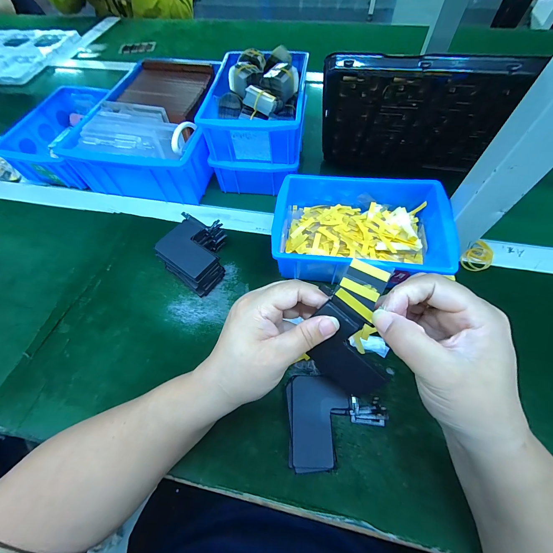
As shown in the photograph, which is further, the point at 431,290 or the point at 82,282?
the point at 82,282

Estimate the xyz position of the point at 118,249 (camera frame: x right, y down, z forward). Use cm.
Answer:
(-22.9, -3.9, 38.0)

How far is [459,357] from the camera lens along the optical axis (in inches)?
5.77

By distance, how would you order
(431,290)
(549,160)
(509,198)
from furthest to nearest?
(509,198) → (549,160) → (431,290)

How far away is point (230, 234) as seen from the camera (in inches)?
14.78

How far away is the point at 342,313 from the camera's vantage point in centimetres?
18.9

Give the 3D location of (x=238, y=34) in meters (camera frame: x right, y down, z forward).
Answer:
(-0.112, -0.708, 0.767)

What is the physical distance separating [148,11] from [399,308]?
1318mm

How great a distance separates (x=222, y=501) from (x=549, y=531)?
0.309m

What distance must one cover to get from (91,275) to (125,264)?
0.045 meters

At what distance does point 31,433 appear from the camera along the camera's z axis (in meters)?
0.269

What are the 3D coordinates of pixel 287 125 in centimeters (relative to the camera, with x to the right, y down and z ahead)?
(1.3, -18.6, 32.3)

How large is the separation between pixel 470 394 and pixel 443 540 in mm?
176

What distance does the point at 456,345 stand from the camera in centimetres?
15.5

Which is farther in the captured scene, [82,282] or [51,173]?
[51,173]

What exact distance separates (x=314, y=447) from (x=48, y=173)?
56.7 cm

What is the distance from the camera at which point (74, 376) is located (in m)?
0.294

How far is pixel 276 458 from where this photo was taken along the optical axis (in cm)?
24.9

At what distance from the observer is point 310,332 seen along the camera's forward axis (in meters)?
0.188

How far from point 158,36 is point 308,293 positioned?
3.329 ft

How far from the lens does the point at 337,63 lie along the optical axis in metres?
0.231

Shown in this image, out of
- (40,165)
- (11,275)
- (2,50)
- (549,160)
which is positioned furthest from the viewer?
(2,50)
